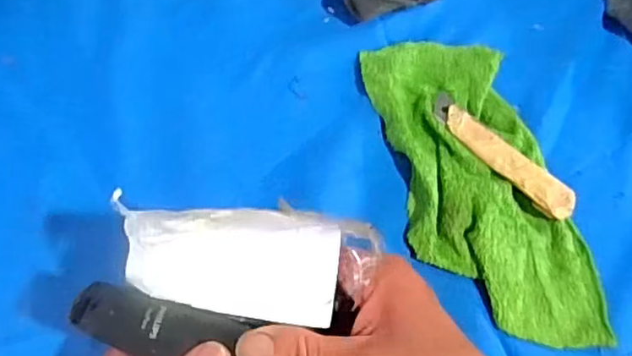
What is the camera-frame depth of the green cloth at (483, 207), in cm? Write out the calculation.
Edge pixels: (405, 42), (543, 347)
Physical size across the view ≈ 21.2 cm
Size in pixels = √((543 - 405)² + (347 - 42)²) = 335 px
Focal length ≈ 620 px
Depth = focal length × physical size / size in pixels = 620 × 21.2 / 335 = 39.2 cm
